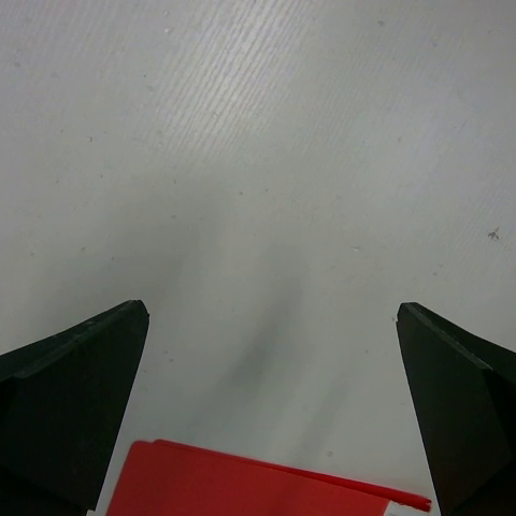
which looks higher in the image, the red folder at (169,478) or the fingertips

the fingertips

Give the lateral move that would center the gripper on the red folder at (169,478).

3.0 in left

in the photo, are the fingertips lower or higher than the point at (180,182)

lower

